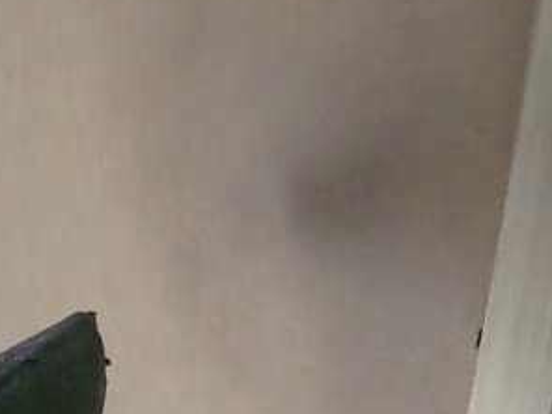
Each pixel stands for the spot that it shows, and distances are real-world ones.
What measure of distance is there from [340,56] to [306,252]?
0.145ft

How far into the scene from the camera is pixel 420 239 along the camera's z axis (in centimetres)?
15.6

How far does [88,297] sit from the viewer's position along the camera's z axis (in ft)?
0.75

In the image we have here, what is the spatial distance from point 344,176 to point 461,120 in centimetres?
2.9

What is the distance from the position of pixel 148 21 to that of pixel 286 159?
4.4 cm

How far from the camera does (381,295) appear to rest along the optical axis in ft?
0.55

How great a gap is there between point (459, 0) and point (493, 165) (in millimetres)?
29

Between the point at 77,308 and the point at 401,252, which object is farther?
the point at 77,308

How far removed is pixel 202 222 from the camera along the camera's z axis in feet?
0.63

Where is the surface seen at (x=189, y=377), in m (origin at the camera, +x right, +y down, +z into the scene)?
(-0.022, 0.044, 0.213)

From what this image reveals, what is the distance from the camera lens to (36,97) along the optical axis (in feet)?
0.70

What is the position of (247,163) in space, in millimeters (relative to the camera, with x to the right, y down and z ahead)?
(-6, -9, 177)

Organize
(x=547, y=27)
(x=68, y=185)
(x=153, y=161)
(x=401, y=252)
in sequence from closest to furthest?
(x=547, y=27) → (x=401, y=252) → (x=153, y=161) → (x=68, y=185)

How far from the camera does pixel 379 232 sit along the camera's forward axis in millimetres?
161

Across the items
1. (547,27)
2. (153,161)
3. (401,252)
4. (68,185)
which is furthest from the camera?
(68,185)

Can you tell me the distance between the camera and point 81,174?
0.697 ft

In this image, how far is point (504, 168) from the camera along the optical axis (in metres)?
0.14

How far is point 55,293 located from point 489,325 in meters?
0.13

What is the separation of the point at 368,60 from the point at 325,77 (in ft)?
0.04

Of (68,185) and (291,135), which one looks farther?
(68,185)

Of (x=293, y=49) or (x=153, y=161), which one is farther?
(x=153, y=161)

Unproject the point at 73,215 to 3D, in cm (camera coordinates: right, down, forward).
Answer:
(-5.3, 0.2, 22.0)

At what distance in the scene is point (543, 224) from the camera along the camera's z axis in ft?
0.46
